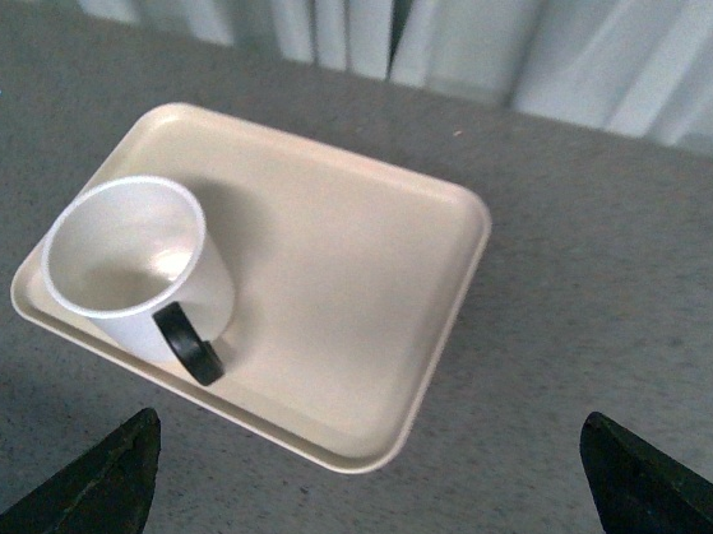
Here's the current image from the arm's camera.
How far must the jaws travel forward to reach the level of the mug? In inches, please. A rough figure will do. 10 inches.
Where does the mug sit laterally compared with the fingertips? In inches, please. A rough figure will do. Left by 6 inches.
